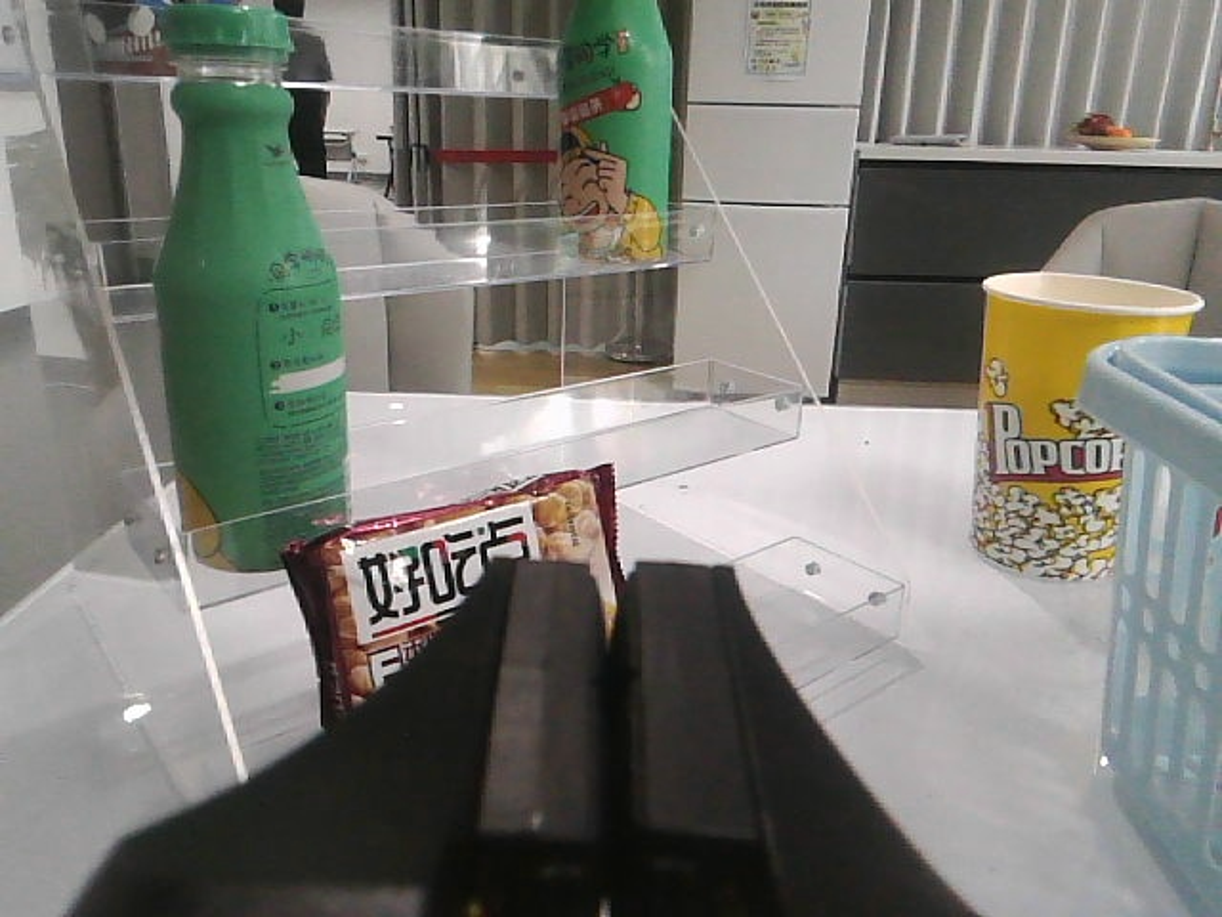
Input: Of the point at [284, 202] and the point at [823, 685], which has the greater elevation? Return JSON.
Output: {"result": "point at [284, 202]"}
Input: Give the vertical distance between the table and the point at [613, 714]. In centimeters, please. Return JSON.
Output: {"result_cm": 22.2}
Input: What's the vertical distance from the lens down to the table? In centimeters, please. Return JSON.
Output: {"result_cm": 27.5}
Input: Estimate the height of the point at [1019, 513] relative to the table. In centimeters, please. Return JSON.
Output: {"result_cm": 4.1}
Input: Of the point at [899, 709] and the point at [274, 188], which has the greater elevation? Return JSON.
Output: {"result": "point at [274, 188]"}
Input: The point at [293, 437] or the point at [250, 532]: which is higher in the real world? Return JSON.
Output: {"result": "point at [293, 437]"}
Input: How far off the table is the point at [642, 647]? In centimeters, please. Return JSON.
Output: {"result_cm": 22.4}
